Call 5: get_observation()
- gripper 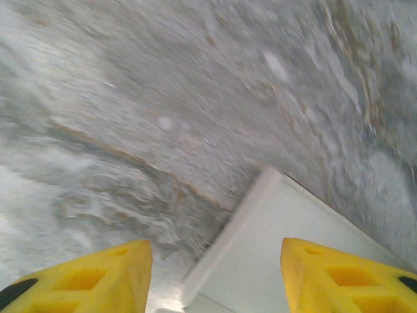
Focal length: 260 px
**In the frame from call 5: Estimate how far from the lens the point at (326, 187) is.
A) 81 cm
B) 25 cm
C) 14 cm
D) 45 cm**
B) 25 cm

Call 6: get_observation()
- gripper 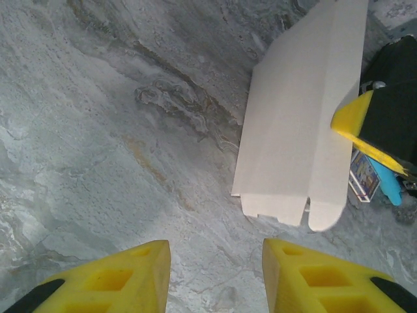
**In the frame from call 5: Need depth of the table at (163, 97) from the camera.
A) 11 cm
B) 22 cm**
B) 22 cm

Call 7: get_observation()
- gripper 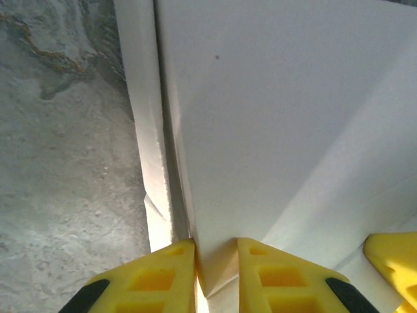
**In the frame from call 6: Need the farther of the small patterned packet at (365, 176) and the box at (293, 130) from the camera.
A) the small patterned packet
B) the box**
A) the small patterned packet

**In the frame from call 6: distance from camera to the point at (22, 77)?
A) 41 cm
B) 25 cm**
B) 25 cm

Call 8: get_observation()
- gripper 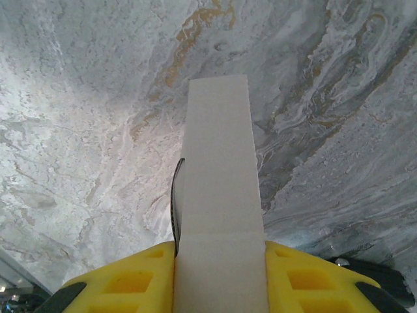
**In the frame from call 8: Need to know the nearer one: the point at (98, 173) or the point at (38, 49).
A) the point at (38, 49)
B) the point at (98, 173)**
A) the point at (38, 49)

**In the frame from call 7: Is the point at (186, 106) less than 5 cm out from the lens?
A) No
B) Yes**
A) No

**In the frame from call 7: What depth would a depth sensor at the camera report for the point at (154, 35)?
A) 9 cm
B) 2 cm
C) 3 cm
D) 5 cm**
A) 9 cm

